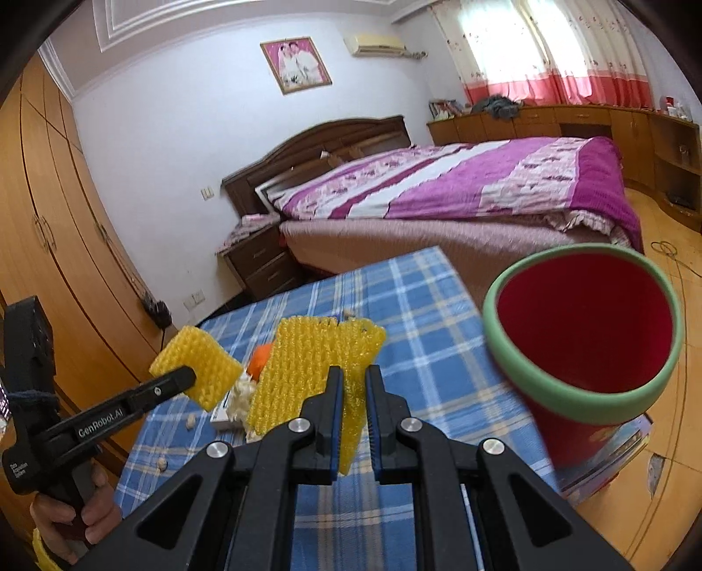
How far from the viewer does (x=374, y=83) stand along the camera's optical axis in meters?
2.254

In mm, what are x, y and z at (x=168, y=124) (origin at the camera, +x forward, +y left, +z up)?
(1368, 1428, 1402)

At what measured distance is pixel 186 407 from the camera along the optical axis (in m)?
0.352

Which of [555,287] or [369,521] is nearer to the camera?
[369,521]

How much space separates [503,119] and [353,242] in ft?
8.213

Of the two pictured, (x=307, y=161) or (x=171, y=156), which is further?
(x=307, y=161)

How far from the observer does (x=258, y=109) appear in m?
1.736

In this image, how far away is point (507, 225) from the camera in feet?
2.064

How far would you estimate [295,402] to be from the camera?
131mm

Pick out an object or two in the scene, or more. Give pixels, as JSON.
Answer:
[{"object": "wardrobe", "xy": [48, 229]}]

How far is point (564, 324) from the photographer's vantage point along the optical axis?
31.7cm

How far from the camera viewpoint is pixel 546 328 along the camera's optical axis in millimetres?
332

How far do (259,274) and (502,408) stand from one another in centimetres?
179.2

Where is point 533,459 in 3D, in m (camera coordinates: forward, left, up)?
(0.143, -0.137, -0.116)

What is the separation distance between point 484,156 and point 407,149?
1.300 metres

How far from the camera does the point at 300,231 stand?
1582 mm

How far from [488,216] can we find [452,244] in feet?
0.465
